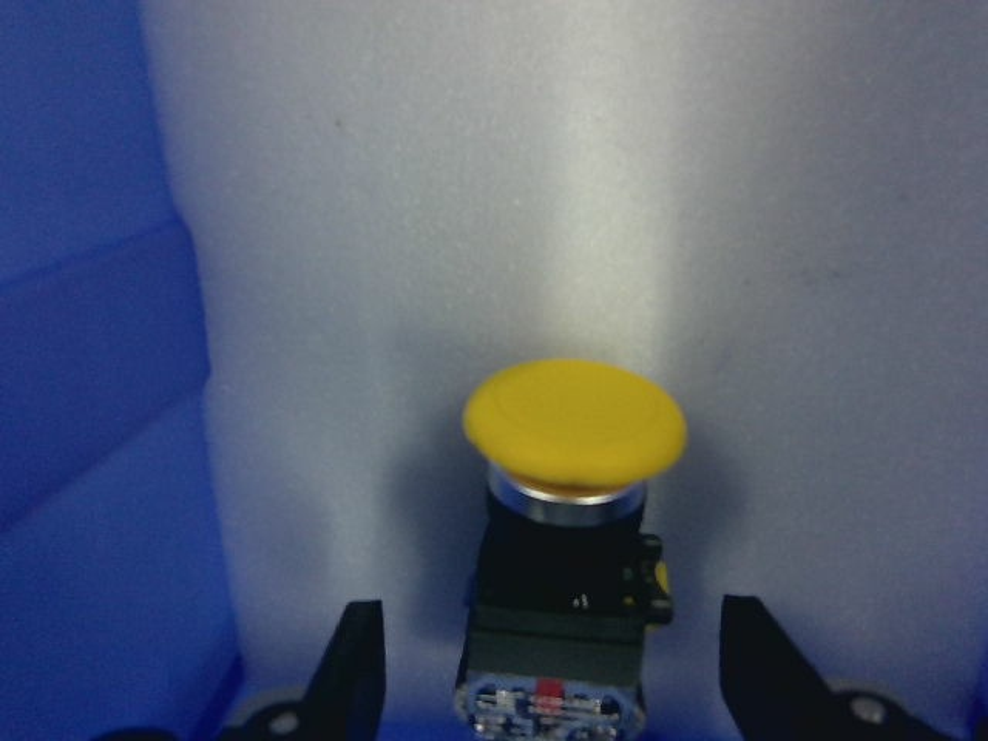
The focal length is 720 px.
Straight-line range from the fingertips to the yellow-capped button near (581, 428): 2.4 inches.
